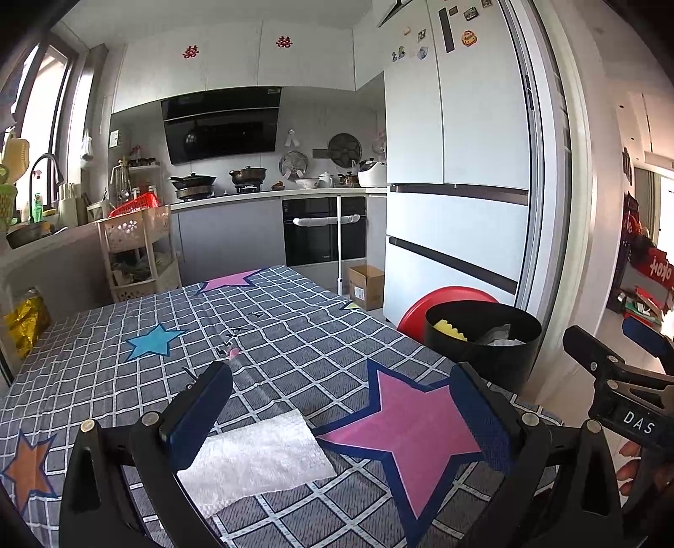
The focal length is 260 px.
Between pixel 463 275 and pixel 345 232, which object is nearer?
pixel 463 275

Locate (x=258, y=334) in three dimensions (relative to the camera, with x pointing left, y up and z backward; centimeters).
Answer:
(12.9, -7.4, -39.8)

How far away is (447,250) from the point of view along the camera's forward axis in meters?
0.965

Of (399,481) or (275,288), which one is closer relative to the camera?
(399,481)

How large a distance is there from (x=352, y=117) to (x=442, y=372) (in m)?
2.383

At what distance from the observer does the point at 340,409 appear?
0.838ft

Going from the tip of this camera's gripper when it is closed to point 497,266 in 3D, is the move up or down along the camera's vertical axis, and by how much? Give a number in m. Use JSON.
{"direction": "up", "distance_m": 0.106}

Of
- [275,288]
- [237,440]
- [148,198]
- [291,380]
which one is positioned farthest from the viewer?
[148,198]

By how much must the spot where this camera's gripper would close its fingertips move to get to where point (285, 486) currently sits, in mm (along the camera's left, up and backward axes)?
(43, -126, -33)

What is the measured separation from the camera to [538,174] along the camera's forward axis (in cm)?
42.4

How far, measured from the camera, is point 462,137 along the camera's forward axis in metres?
0.747

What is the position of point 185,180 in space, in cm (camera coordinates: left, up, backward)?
(102.3, 72.0, -141.0)

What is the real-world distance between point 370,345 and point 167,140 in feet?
6.789

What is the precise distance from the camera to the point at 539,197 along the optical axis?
445mm

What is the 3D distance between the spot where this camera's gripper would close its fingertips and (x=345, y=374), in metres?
0.193

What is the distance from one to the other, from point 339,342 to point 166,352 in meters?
0.278

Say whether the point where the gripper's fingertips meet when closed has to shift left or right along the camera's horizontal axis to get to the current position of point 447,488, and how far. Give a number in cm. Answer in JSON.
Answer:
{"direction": "right", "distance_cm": 8.9}

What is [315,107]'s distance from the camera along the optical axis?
1866mm

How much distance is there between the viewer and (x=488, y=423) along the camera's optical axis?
6.7 cm

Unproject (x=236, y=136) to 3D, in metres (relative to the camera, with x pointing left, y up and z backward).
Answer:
(0.788, 1.160, -1.640)

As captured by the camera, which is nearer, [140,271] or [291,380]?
[291,380]

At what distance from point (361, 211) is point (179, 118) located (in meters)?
1.544

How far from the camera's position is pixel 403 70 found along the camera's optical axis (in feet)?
2.986

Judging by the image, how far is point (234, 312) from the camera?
0.480 meters

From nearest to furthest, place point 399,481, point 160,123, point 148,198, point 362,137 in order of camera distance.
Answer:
point 399,481, point 148,198, point 160,123, point 362,137

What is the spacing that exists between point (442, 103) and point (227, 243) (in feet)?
4.623

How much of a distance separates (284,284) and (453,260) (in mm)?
668
